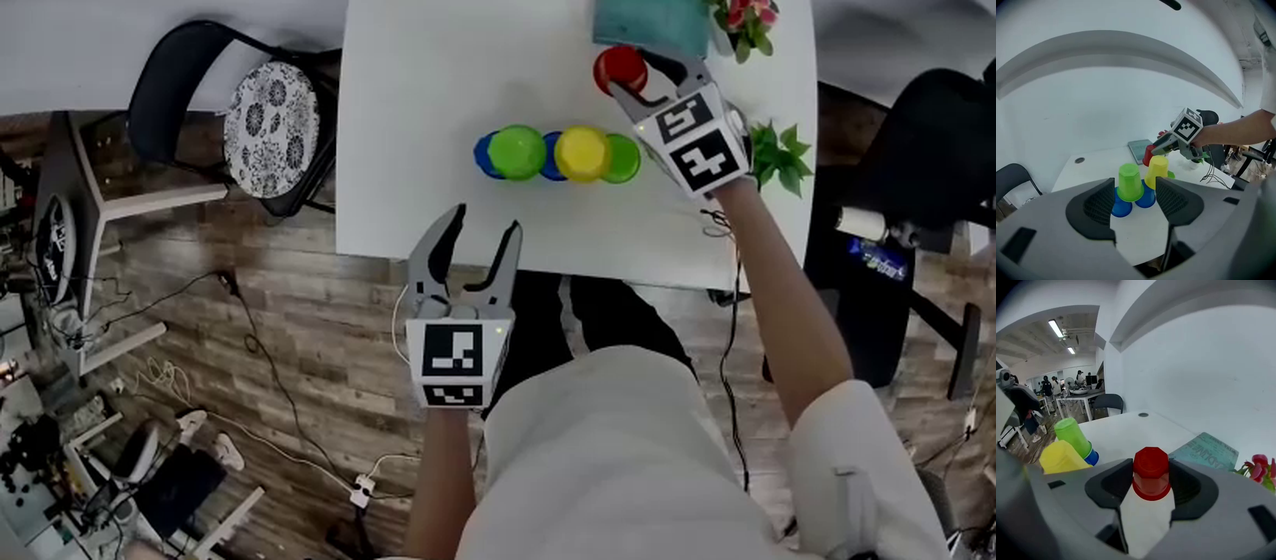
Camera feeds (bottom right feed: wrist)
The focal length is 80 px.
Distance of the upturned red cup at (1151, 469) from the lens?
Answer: The camera is separated from the upturned red cup at (1151, 469) by 8.8 cm.
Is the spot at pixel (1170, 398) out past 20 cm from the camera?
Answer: yes
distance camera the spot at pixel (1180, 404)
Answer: The spot at pixel (1180, 404) appears at a camera distance of 36.7 cm.
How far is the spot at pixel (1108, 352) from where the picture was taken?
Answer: The spot at pixel (1108, 352) lies at roughly 88.9 cm from the camera.
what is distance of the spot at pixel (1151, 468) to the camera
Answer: Along the camera's viewing axis, the spot at pixel (1151, 468) is 8.8 cm out.
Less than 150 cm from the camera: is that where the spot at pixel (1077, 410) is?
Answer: no
